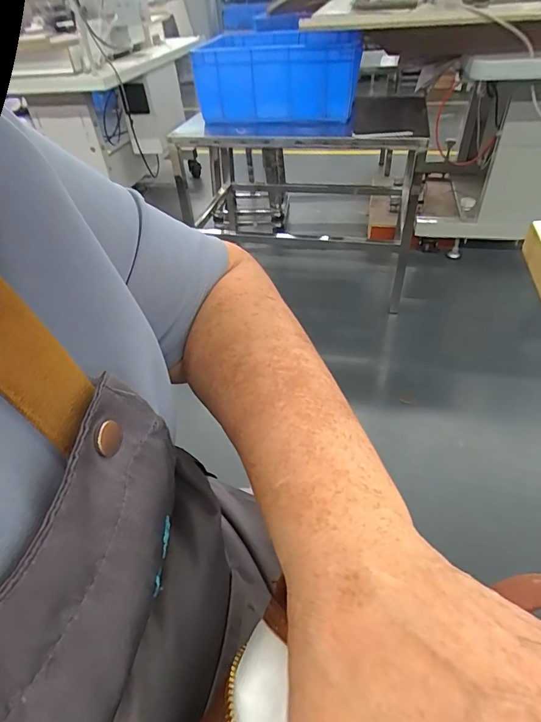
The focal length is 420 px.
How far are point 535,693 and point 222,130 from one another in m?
1.50

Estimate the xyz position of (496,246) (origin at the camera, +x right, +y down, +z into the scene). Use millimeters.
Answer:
(960, -485, 1782)

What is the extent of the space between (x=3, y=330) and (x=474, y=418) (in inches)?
55.05

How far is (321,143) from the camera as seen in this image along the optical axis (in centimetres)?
122.8

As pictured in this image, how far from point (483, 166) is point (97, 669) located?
7.632 feet

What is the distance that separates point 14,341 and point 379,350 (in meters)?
1.33

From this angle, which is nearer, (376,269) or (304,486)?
(304,486)

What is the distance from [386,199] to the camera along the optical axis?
6.400 feet

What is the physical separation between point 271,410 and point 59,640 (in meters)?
0.12

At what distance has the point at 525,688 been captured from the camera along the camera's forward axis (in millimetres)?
110

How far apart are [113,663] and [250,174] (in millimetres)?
2425

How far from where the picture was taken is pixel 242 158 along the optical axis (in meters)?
2.27

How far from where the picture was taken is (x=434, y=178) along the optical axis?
2206mm

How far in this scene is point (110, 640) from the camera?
0.494 feet

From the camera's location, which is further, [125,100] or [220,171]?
[220,171]

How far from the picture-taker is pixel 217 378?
0.24m

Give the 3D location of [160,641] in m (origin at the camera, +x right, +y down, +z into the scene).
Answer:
(-0.054, 0.137, 0.206)

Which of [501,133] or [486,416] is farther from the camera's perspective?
[501,133]

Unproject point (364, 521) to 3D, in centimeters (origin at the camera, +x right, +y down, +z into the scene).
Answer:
(3.5, 5.9, 15.6)

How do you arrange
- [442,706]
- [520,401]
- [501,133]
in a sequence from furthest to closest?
[501,133], [520,401], [442,706]

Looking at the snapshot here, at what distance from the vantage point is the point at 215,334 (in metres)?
0.25

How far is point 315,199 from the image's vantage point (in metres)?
2.23

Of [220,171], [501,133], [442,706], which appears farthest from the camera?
[220,171]
